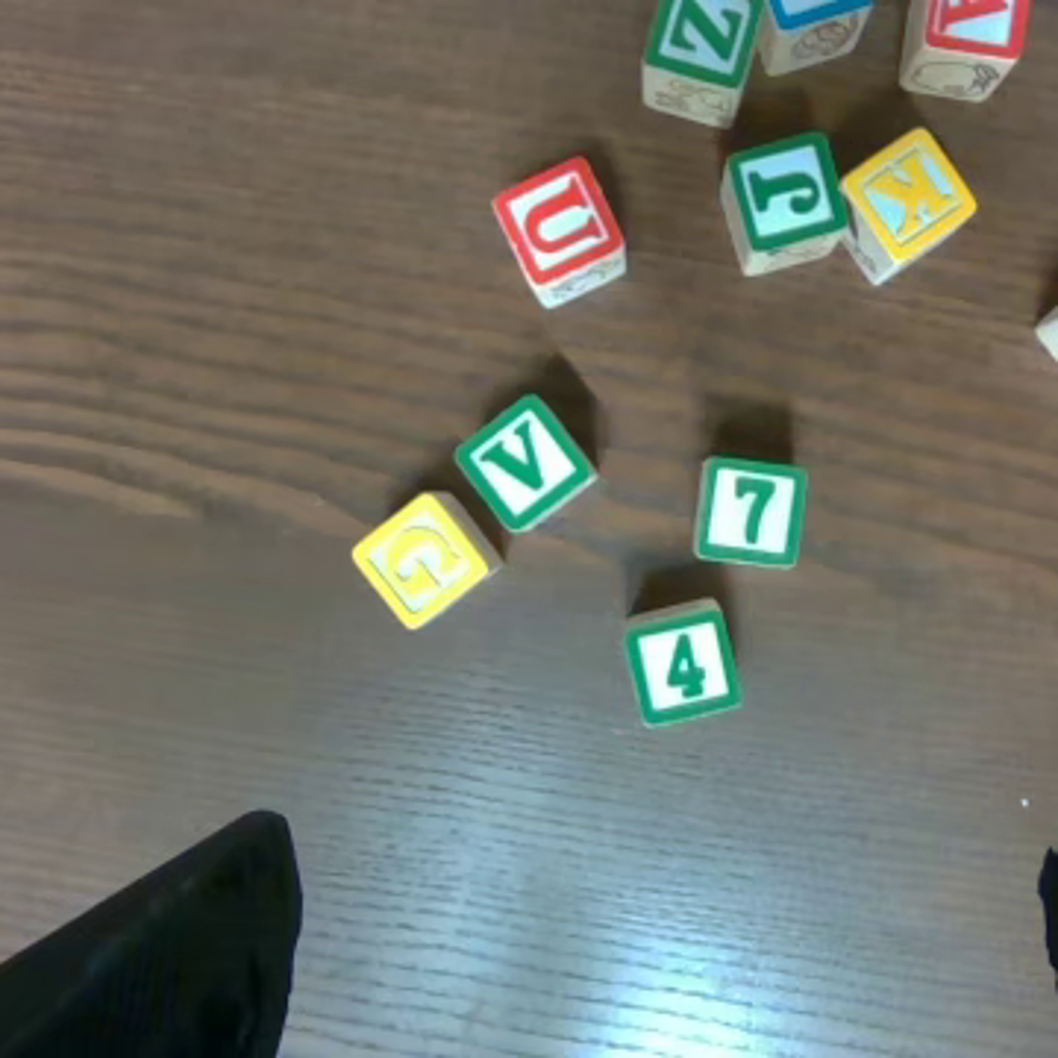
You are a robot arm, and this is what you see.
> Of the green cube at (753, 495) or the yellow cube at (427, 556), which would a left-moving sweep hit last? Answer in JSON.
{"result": "the yellow cube"}
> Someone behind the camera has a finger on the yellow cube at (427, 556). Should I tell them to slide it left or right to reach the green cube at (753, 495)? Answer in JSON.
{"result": "right"}
